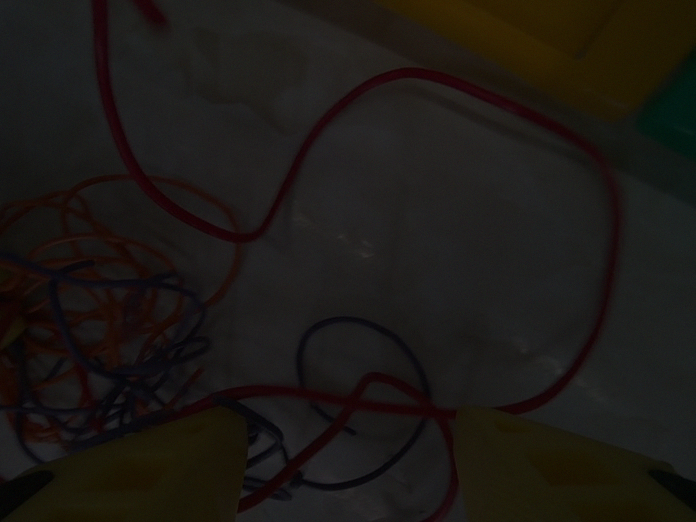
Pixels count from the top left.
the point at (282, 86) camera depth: 13.0 centimetres
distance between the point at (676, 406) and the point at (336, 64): 13.5 centimetres
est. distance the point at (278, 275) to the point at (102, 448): 6.9 centimetres
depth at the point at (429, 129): 12.4 centimetres
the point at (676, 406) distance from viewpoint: 11.4 centimetres
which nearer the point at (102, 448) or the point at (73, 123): the point at (102, 448)
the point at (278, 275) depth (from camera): 13.1 centimetres
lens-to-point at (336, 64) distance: 12.8 centimetres
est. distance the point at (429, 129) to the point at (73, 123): 11.7 centimetres
